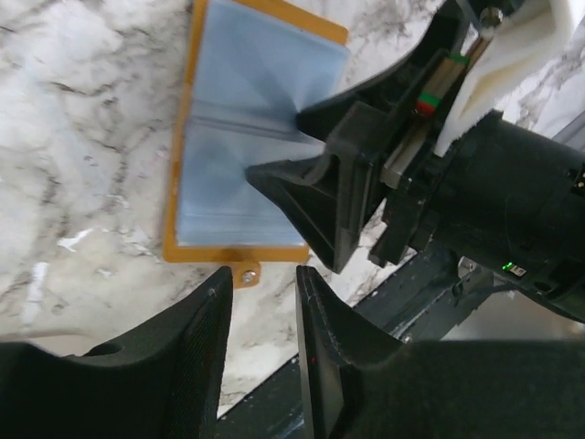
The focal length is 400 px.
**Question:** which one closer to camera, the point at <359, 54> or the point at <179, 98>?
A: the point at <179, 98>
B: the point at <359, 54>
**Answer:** A

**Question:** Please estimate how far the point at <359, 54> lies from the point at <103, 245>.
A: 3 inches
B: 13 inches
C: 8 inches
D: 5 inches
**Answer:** C

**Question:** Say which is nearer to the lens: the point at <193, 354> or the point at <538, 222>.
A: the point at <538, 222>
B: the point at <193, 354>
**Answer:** B

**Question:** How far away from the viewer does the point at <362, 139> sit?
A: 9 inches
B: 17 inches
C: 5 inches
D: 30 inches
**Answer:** C

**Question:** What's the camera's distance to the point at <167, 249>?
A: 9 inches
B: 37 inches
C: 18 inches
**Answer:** A

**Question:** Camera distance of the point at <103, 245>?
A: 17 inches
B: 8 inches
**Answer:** B

